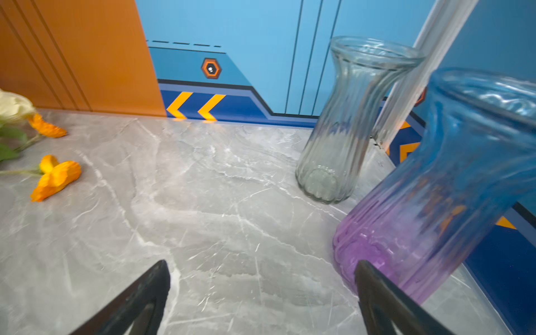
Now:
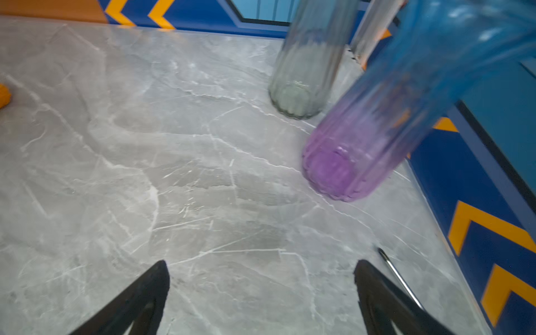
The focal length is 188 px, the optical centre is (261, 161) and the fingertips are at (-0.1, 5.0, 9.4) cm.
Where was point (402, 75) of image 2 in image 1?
[440, 176]
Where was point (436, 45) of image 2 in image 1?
[467, 157]
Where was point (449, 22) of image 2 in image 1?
[475, 142]
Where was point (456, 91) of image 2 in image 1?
[503, 202]
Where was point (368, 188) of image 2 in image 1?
[420, 294]
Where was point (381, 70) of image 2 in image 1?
[416, 168]
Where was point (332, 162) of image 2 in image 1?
[370, 257]
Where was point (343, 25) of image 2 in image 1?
[367, 119]
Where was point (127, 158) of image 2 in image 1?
[158, 236]
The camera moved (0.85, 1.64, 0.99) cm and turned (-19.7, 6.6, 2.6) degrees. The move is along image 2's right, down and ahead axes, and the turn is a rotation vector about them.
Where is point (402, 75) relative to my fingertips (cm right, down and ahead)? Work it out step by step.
In image 1: (440, 176)
Lens distortion: small, but non-square pixels can throw off triangulation
Depth by eye ≈ 14.0 cm
Right of the camera ≈ 10.6 cm
Down from the camera ≈ -6.0 cm
From the fingertips = (right, down, depth) − fingertips = (10.6, -6.0, 14.0) − (-0.1, 5.0, 9.4) = (10.7, -11.0, 4.6) cm
Between the fingers? no
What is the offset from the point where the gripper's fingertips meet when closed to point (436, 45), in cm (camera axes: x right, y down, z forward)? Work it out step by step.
In image 1: (467, 157)
Lens distortion: small, but non-square pixels can throw off triangulation
Depth by eye ≈ 11.8 cm
Right of the camera ≈ 11.0 cm
Down from the camera ≈ -6.8 cm
From the fingertips = (right, down, depth) − fingertips = (11.0, -6.8, 11.8) − (-0.1, 5.0, 9.4) = (11.1, -11.8, 2.4) cm
Between the fingers? no
